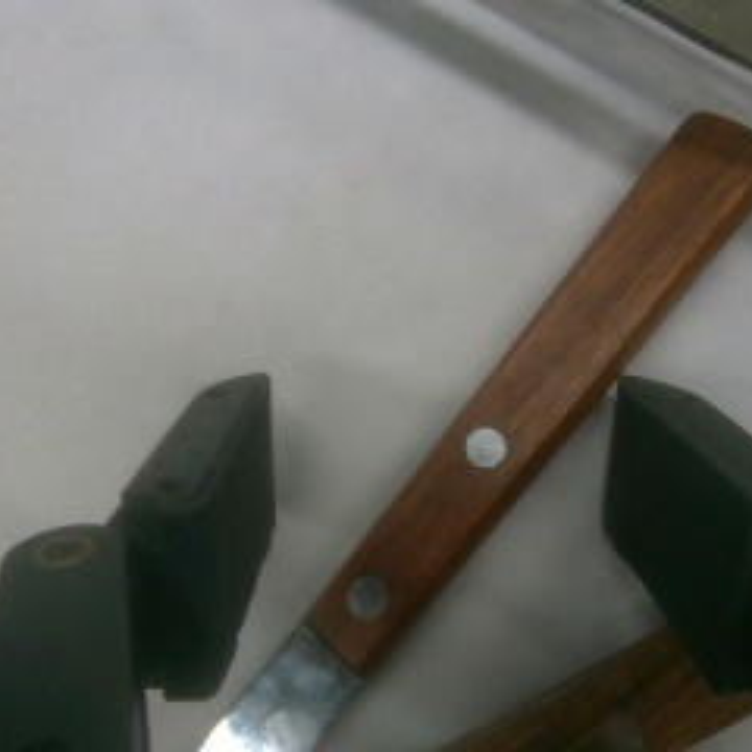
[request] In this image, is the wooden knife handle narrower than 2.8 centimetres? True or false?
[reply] true
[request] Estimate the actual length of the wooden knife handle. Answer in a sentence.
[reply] In real life, the wooden knife handle is about 9.8 centimetres long.
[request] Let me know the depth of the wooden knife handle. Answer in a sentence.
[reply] The estimated depth of the wooden knife handle from the camera is 9.9 centimetres.
